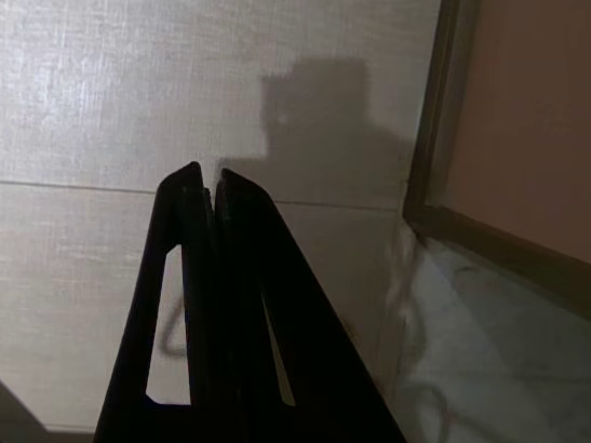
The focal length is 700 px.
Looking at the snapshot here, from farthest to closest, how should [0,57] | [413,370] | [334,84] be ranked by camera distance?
1. [413,370]
2. [334,84]
3. [0,57]

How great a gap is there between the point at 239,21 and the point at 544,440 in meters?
0.424

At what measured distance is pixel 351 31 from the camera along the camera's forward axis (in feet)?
1.722

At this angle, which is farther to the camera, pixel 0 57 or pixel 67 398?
pixel 67 398

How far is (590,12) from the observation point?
38.0 cm

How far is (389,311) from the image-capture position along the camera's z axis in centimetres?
57.4

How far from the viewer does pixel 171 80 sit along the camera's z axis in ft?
1.664

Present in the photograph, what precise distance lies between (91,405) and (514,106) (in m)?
0.378

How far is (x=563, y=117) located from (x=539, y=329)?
0.257 metres

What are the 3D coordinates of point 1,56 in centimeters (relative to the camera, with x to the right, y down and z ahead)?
(-21.4, -12.1, 48.0)

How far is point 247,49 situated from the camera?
513 mm

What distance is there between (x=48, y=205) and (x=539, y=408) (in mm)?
431

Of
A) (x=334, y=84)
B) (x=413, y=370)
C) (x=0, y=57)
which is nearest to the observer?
(x=0, y=57)

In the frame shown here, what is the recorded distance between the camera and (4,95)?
0.486m

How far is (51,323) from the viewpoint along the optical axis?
1.726ft

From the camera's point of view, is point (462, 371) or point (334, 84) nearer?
point (334, 84)

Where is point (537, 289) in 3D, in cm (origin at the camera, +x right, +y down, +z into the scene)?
(12.2, 3.5, 39.3)

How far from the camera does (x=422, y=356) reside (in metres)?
0.587

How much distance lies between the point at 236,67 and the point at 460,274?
0.238 m

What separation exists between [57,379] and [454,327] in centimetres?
31.8

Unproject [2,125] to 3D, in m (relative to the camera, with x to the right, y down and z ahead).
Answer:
(-0.217, -0.072, 0.490)

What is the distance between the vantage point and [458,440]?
2.002 feet
